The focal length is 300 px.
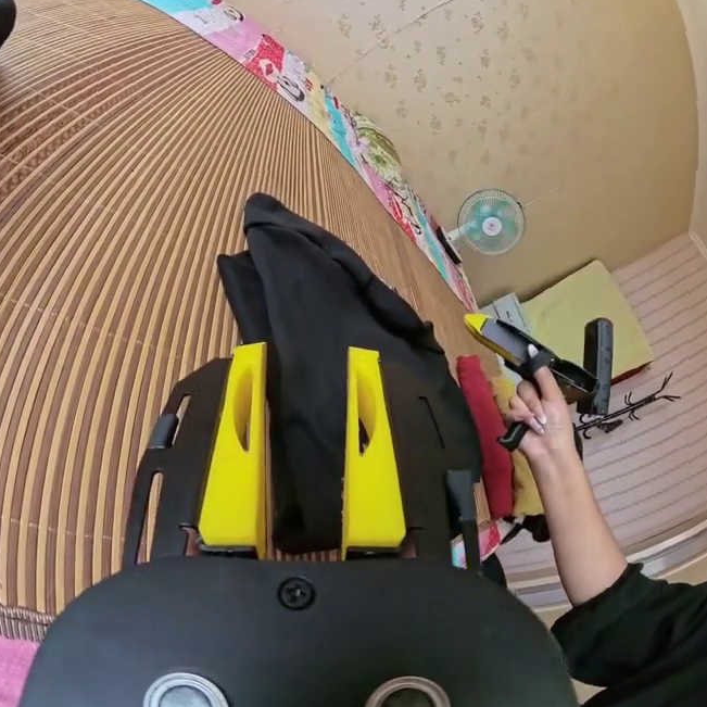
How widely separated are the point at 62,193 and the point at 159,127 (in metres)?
0.180

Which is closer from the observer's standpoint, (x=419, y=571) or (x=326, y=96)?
(x=419, y=571)

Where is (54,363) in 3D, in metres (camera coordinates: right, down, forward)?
(-0.163, 0.005, 0.117)

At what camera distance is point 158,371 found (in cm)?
17.1

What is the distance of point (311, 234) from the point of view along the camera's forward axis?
1.114ft

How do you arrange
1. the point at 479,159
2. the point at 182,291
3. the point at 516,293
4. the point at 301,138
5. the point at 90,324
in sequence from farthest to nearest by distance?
the point at 516,293
the point at 479,159
the point at 301,138
the point at 182,291
the point at 90,324

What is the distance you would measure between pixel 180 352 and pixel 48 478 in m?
0.120

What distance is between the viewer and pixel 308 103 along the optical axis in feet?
2.716

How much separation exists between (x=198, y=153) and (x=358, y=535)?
40.4 centimetres

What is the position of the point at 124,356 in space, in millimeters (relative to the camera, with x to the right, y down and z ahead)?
(-141, 2, 155)

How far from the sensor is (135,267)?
182 millimetres

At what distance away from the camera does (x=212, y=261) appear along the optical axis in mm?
248

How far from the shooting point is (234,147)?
1.169 ft

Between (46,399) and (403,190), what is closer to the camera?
(46,399)

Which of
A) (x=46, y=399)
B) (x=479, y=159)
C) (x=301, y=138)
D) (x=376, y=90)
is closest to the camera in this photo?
(x=46, y=399)

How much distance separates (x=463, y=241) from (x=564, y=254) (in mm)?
1241

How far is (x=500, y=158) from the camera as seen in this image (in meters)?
1.587

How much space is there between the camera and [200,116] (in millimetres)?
319

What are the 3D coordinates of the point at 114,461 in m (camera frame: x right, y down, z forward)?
(-0.128, 0.060, 0.128)

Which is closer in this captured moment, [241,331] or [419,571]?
[419,571]

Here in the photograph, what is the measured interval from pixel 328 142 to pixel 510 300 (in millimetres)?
2442

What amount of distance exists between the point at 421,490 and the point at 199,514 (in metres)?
0.056

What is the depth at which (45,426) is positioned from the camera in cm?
10.2
